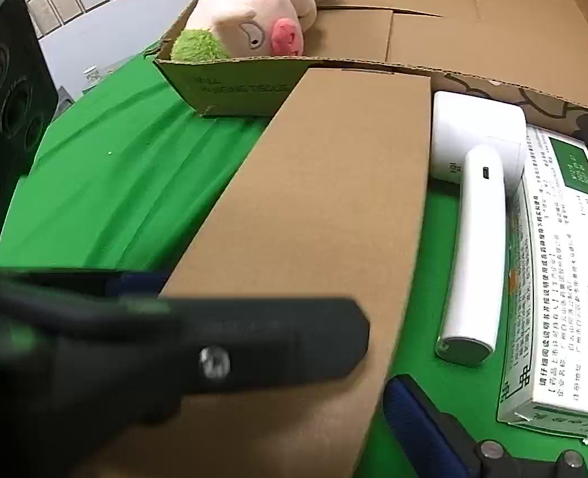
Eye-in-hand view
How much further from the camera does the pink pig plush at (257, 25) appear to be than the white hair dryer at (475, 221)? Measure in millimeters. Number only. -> 92
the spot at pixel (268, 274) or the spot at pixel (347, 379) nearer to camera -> spot at pixel (347, 379)
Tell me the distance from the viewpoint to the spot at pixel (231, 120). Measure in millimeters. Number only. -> 303
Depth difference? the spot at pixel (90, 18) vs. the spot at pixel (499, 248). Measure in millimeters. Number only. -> 1386
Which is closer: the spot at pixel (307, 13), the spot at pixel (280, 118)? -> spot at pixel (280, 118)
